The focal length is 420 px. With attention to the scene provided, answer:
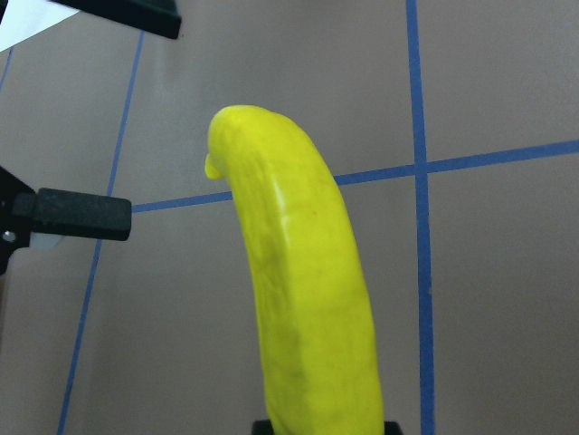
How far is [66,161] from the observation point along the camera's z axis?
0.625 m

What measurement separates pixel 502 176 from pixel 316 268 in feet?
0.904

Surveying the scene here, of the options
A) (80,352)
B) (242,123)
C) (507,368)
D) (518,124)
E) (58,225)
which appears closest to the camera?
(242,123)

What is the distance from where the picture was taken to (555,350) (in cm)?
27.4

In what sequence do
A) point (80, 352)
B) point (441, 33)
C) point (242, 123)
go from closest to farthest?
1. point (242, 123)
2. point (441, 33)
3. point (80, 352)

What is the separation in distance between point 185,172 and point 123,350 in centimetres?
21.0

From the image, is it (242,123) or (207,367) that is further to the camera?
(207,367)

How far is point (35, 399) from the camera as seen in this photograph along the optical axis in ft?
1.652

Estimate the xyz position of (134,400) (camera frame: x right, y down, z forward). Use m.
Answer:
(-0.161, 0.190, 0.431)

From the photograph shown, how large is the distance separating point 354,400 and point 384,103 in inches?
13.29

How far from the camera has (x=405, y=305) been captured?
328 millimetres

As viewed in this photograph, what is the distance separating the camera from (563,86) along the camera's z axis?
1.049 feet

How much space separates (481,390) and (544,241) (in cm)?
11.3

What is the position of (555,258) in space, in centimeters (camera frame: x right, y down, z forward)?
(18.4, 3.0, 28.9)

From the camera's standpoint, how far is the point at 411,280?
0.332 meters

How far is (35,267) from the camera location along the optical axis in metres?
0.583

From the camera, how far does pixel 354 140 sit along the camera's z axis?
39.5 centimetres

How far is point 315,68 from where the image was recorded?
0.444 m

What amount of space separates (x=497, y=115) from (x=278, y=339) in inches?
12.22

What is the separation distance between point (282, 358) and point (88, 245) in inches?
20.11

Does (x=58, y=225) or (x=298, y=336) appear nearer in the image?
(x=298, y=336)

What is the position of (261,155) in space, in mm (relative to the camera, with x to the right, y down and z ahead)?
(-8, -16, 113)

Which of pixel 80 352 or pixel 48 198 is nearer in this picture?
pixel 48 198
